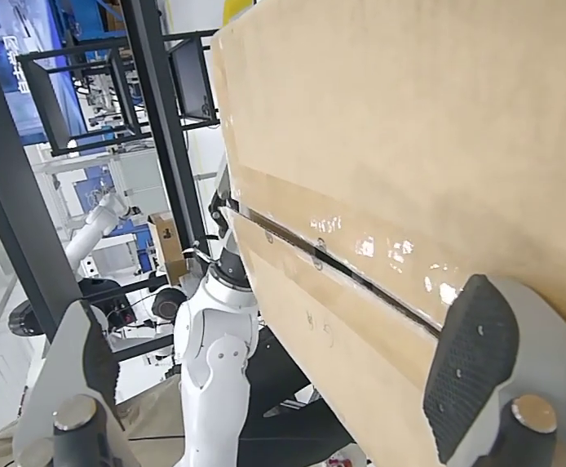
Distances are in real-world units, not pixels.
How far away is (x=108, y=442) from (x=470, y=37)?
0.114 m

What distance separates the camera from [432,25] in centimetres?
9.7

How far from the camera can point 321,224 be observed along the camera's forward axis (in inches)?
7.63

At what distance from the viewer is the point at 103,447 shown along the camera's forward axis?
0.072 meters

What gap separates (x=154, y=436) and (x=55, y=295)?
1.236 ft

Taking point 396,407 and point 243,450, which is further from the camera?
point 243,450

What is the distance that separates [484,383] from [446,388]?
13mm

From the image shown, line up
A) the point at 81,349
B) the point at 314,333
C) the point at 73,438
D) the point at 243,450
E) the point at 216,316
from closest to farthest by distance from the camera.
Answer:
the point at 73,438 → the point at 81,349 → the point at 314,333 → the point at 216,316 → the point at 243,450

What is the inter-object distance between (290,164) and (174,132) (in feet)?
2.058

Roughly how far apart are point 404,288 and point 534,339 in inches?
2.58

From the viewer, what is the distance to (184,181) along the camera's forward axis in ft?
2.662

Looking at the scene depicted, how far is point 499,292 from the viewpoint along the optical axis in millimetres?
85

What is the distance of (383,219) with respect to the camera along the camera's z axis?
14.0 centimetres

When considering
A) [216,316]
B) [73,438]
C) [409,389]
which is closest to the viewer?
[73,438]

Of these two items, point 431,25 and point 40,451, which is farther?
point 431,25

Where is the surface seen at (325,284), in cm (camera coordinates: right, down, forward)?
(2.1, 3.0, 21.1)

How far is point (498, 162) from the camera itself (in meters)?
0.089

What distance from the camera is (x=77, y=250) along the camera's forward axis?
5.869ft

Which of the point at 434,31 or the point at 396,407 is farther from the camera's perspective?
the point at 396,407

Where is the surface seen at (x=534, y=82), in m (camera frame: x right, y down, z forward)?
(0.050, -0.030, 0.076)

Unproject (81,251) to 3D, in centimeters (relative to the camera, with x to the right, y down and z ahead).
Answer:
(-91.3, 9.8, 178.6)

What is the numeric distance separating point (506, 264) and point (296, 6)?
0.409ft

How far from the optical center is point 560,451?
0.069 meters
